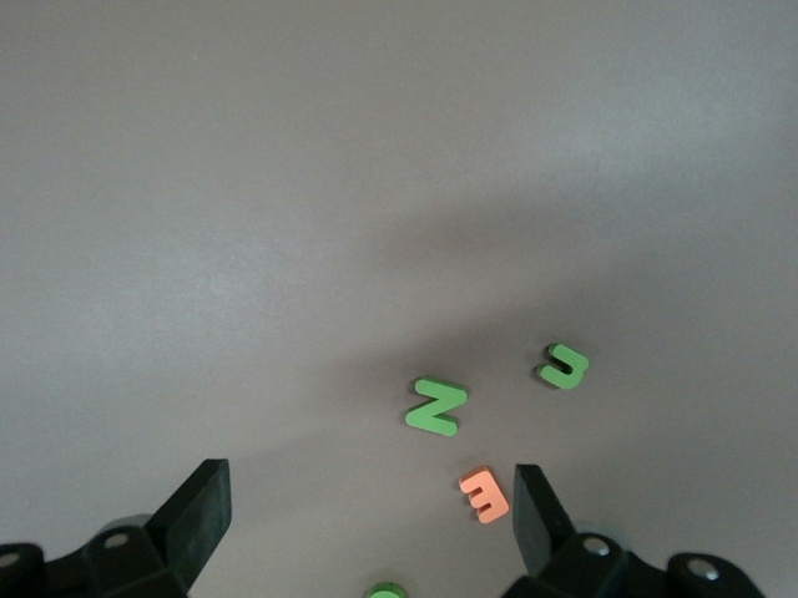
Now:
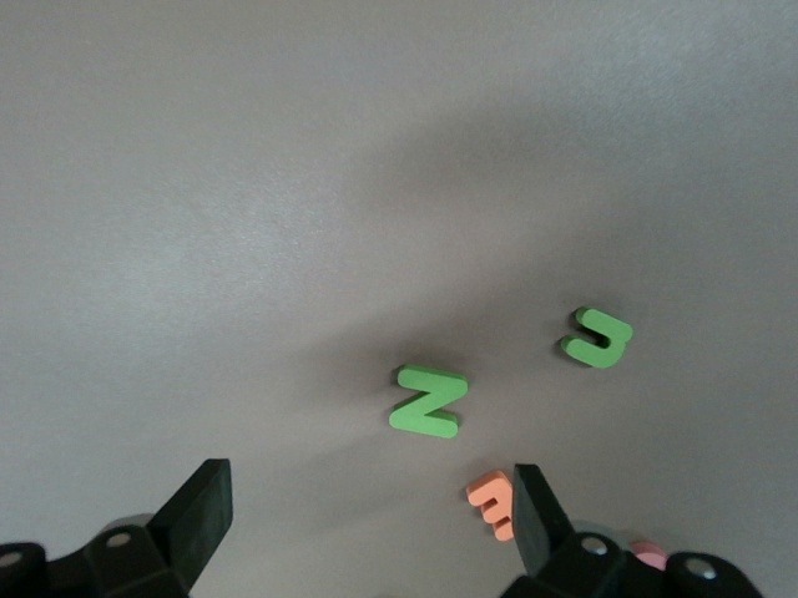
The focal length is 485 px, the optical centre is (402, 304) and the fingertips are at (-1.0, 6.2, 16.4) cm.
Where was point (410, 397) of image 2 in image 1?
[423, 402]
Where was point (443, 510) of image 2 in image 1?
[438, 496]
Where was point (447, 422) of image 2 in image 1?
[449, 423]
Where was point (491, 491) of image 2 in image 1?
[479, 481]
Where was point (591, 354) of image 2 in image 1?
[559, 378]
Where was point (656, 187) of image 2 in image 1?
[609, 261]
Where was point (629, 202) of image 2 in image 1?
[589, 270]
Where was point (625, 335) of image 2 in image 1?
[583, 366]
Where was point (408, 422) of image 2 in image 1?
[419, 421]
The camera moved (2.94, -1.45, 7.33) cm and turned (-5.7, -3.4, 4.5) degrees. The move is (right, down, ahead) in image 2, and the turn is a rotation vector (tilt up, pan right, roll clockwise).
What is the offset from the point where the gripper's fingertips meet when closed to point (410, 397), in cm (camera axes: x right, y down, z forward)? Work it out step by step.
Match in image 1: (423, 402)
Lens distortion: small
With the camera's turn undone = (423, 402) rotated by (5.7, 3.4, -4.5) degrees = (457, 350)
Disparity in x = 457 − 410 = 47 px
Pixels from centre = 457 − 402 = 55 px
Depth = (focal length × move right − pixels from centre × move ahead) / disparity = (485 × 2.94 − 55 × 7.33) / 47 = (1425.9 − 403.15) / 47 = 1022.75 / 47 = 21.8 cm
Right of the camera = (x − centre x) × depth / focal length = (410 − 402) × 21.8 / 485 = 0.4 cm
Down from the camera = (y − centre y) × depth / focal length = (397 − 304) × 21.8 / 485 = 4.2 cm
From the fingertips = (right, down, depth) − fingertips = (0.4, 4.2, 21.8) − (-1.0, 6.2, 16.4) = (1.4, -2.0, 5.4) cm
Between the fingers? no
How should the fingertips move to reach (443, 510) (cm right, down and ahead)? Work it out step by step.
Match in image 1: (438, 496)
Lens distortion: small
With the camera's turn undone = (438, 496) rotated by (5.7, 3.4, -4.5) degrees = (478, 439)
Disparity in y = 439 − 510 = -71 px
Pixels from centre = 439 − 304 = 135 px
Depth = (focal length × move down − pixels from centre × move ahead) / disparity = (485 × (-1.45) − 135 × 7.33) / (-71) = (-703.25 − 989.55) / (-71) = -1692.8 / (-71) = 23.8 cm
Right of the camera = (x − centre x) × depth / focal length = (443 − 402) × 23.8 / 485 = 2.0 cm
Down from the camera = (y − centre y) × depth / focal length = (510 − 304) × 23.8 / 485 = 10.1 cm
From the fingertips = (right, down, depth) − fingertips = (2.0, 10.1, 23.8) − (-1.0, 6.2, 16.4) = (3.0, 3.9, 7.4) cm
Between the fingers? no
